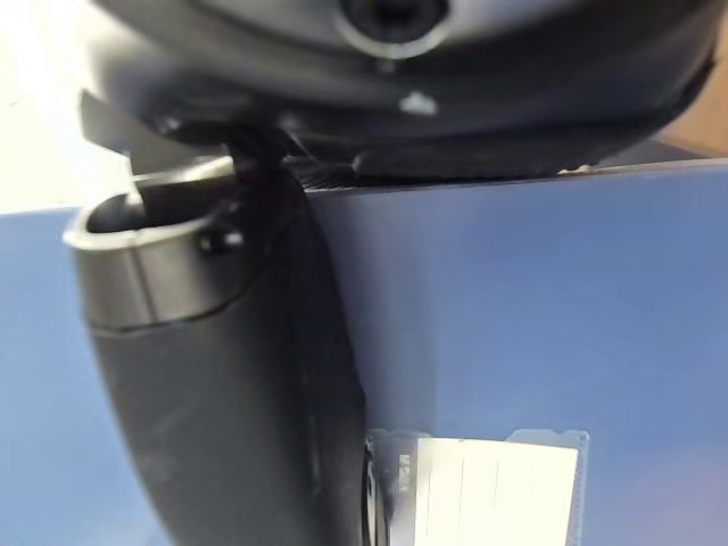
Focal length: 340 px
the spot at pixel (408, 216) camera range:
7.1 centimetres
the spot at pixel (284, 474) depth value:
5.8 centimetres
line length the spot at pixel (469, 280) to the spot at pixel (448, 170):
2.4 centimetres
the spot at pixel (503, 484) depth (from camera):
8.5 centimetres
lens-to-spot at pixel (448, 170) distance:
6.5 centimetres
